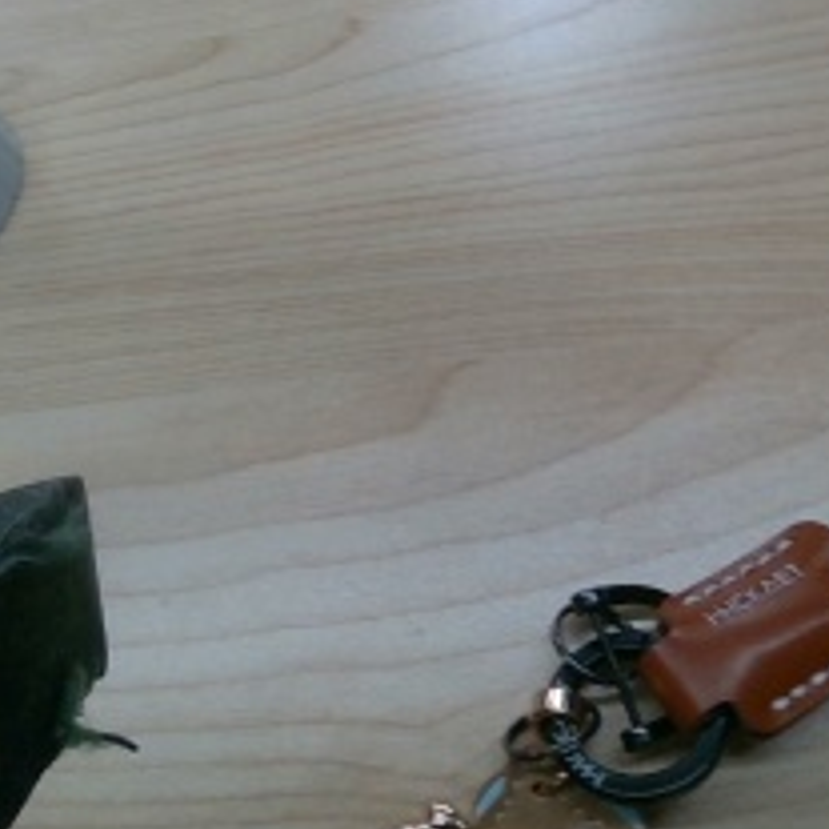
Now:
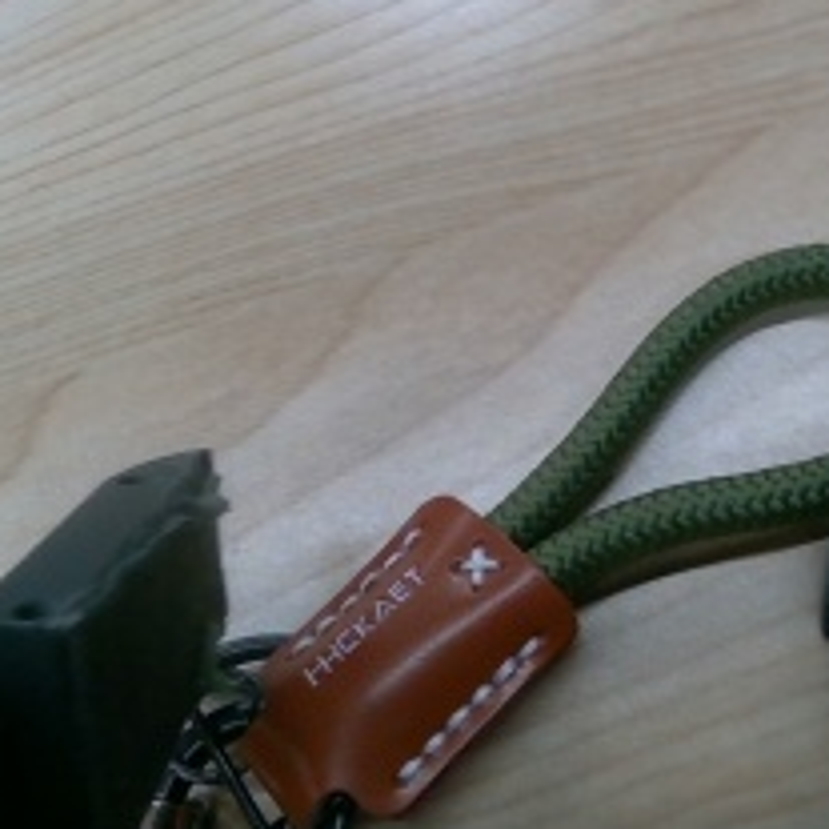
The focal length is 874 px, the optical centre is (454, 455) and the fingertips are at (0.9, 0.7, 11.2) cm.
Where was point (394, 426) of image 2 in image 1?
[739, 452]
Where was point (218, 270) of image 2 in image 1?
[600, 306]
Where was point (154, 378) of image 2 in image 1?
[541, 377]
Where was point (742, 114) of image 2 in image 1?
out of view
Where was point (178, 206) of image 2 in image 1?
[569, 250]
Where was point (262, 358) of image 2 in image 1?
[633, 380]
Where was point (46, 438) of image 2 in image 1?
[445, 405]
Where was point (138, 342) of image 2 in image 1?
[529, 347]
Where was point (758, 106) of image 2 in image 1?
out of view
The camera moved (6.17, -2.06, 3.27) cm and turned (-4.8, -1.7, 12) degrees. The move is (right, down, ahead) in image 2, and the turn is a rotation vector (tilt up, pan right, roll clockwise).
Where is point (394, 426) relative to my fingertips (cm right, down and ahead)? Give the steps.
In image 1: (739, 452)
Lens distortion: small
Without the rotation = (739, 452) rotated by (4.8, 1.7, -12) degrees = (755, 316)
Shift in x = 755 − 394 = 361 px
Pixels from centre = 755 − 454 = 301 px
Depth = (focal length × move right − pixels from centre × move ahead) / shift = (874 × 6.17 − 301 × 3.27) / 361 = (5392.58 − 984.27) / 361 = 4408.31 / 361 = 12.2 cm
Right of the camera = (x − centre x) × depth / focal length = (394 − 454) × 12.2 / 874 = -0.8 cm
Down from the camera = (y − centre y) × depth / focal length = (426 − 455) × 12.2 / 874 = -0.4 cm
From the fingertips = (right, down, depth) − fingertips = (-0.8, -0.4, 12.2) − (0.9, 0.7, 11.2) = (-1.7, -1.1, 1.0) cm
If I closed now, would that point be between the fingertips? maybe
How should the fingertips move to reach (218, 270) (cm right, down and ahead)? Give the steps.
In image 1: (600, 306)
Lens distortion: small
Without the rotation = (600, 306) rotated by (4.8, 1.7, -12) degrees = (587, 198)
Shift in x = 587 − 218 = 369 px
Pixels from centre = 587 − 454 = 133 px
Depth = (focal length × move right − pixels from centre × move ahead) / shift = (874 × 6.17 − 133 × 3.27) / 369 = (5392.58 − 434.91) / 369 = 4957.67 / 369 = 13.4 cm
Right of the camera = (x − centre x) × depth / focal length = (218 − 454) × 13.4 / 874 = -3.6 cm
Down from the camera = (y − centre y) × depth / focal length = (270 − 455) × 13.4 / 874 = -2.8 cm
From the fingertips = (right, down, depth) − fingertips = (-3.6, -2.8, 13.4) − (0.9, 0.7, 11.2) = (-4.5, -3.5, 2.2) cm
If I closed now, would that point be between the fingertips? no
